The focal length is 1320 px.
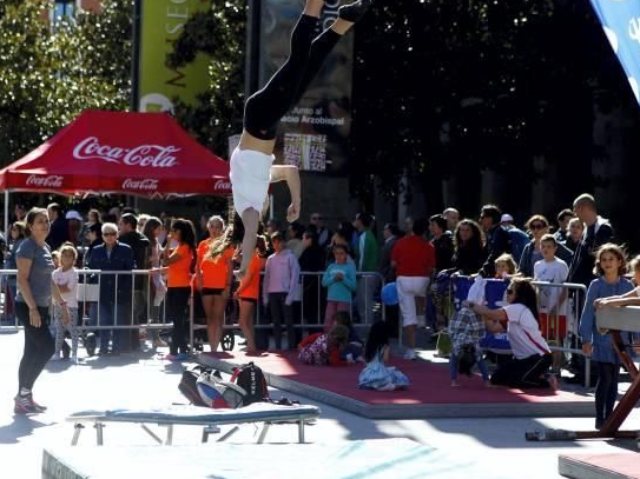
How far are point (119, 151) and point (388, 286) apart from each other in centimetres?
603

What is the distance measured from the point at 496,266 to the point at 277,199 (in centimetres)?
708

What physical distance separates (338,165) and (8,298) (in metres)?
6.14

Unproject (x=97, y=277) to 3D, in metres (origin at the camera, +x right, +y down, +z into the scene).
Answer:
(-3.28, 0.56, 19.42)

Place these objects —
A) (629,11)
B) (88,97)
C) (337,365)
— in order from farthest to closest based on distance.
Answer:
1. (88,97)
2. (337,365)
3. (629,11)

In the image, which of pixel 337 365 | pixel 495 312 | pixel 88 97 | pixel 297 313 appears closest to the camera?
pixel 495 312

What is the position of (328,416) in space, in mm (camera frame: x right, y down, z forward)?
(83, 1796, 13475)

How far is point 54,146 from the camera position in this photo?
2278cm

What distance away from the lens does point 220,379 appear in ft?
41.4

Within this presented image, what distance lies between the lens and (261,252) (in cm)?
1892

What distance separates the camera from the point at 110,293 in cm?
1943

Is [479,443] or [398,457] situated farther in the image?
[479,443]

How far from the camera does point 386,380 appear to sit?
47.9 feet

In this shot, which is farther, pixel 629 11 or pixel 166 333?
pixel 166 333

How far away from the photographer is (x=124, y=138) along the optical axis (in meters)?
23.0

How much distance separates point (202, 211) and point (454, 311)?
1406 cm

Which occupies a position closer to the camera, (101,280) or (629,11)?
(629,11)

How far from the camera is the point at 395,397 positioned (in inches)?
552

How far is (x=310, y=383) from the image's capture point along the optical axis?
15.2 meters

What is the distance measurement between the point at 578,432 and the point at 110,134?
13083 mm

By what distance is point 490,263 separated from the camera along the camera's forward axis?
17.8 m

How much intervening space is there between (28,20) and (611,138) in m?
23.9

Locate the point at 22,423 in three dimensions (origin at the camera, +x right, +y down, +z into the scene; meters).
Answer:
(-2.85, 1.76, 12.64)
